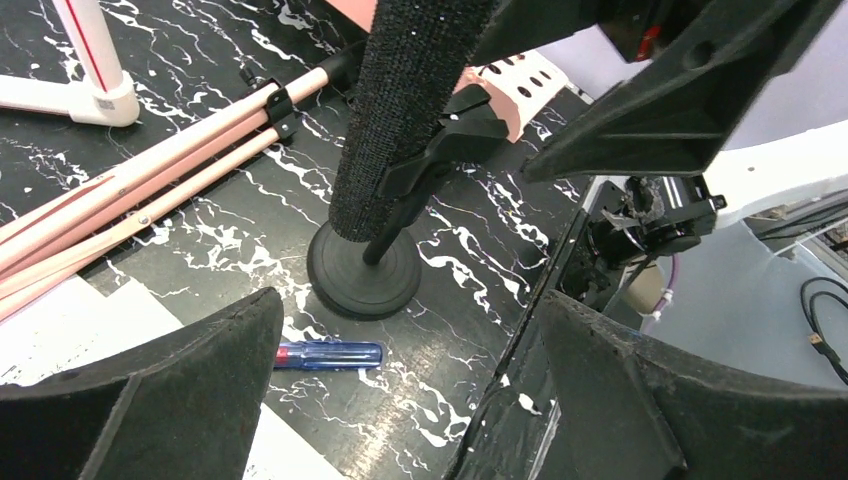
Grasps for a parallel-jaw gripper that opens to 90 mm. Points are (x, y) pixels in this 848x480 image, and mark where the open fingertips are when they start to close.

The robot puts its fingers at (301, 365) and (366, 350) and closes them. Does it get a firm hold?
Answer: No

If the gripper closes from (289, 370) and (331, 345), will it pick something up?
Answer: No

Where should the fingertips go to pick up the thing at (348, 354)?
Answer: [[329, 383], [330, 331]]

